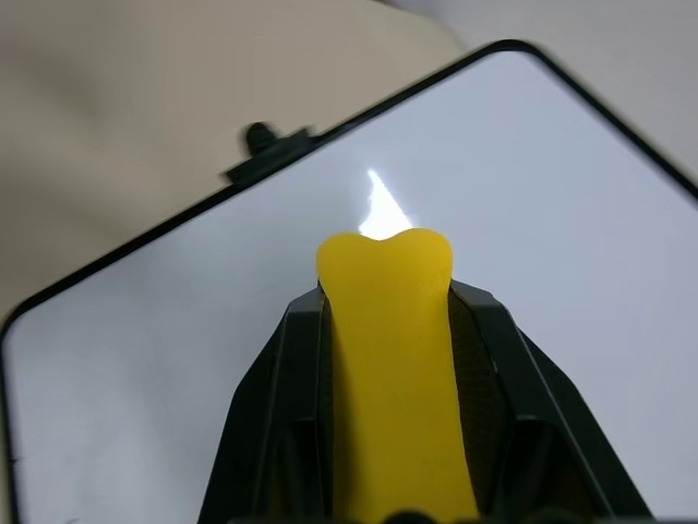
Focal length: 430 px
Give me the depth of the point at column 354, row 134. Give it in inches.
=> It's about 5.2 in away.
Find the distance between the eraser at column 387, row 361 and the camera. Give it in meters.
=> Somewhere near 0.089 m.
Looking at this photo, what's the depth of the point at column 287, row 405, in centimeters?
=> The point at column 287, row 405 sits about 6.3 cm away.
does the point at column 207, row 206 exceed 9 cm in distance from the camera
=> yep
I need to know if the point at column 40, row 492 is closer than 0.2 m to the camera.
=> yep
